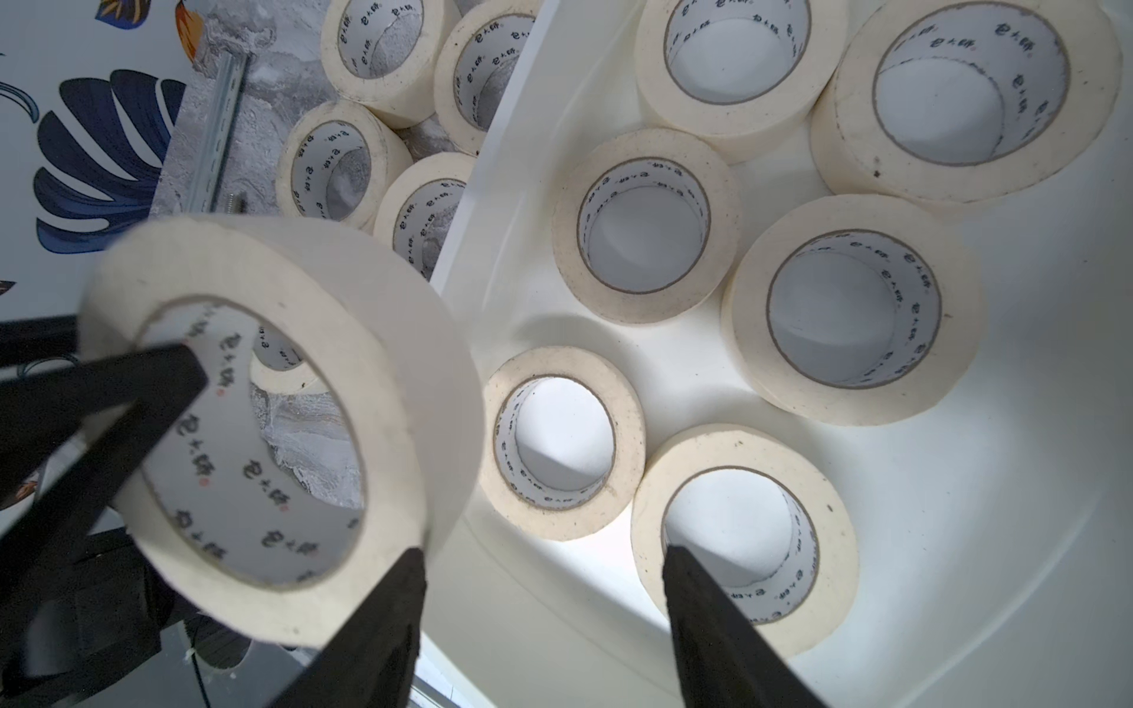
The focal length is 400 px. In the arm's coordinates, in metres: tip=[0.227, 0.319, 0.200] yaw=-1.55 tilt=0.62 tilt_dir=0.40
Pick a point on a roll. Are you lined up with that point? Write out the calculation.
Roll: at (560, 514)
Where the gripper would land, going straight down: (615, 463)
Error right in the image: about -0.035 m
Error up in the image: about -0.031 m
Image right, in the arm's axes = (cos(yaw), sin(yaw)) = (cos(-1.55), sin(-1.55)) = (0.021, -1.000)
Image up, in the arm's axes = (-sin(yaw), cos(yaw)) = (1.000, 0.021)
Move = error right * image right + error up * image up = -0.035 * (0.021, -1.000) + (-0.031) * (1.000, 0.021) = (-0.032, 0.034) m
New position = tip + move = (0.227, 0.319) + (-0.032, 0.034) = (0.195, 0.353) m
Length of the move = sqrt((-0.032)^2 + 0.034^2) = 0.047 m
Lined up (within 0.02 m)? 0.047 >= 0.02, so no
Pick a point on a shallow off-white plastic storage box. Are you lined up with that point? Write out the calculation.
Shallow off-white plastic storage box: at (985, 490)
Where the gripper would land, going straight down: (615, 463)
Error right in the image: about 0.202 m
Error up in the image: about -0.008 m
Image right, in the arm's axes = (cos(yaw), sin(yaw)) = (cos(-1.55), sin(-1.55)) = (0.021, -1.000)
Image up, in the arm's axes = (-sin(yaw), cos(yaw)) = (1.000, 0.021)
Move = error right * image right + error up * image up = 0.202 * (0.021, -1.000) + (-0.008) * (1.000, 0.021) = (-0.004, -0.202) m
New position = tip + move = (0.227, 0.319) + (-0.004, -0.202) = (0.223, 0.117) m
Length of the move = sqrt((-0.004)^2 + (-0.202)^2) = 0.202 m
Lined up (within 0.02 m)? 0.202 >= 0.02, so no
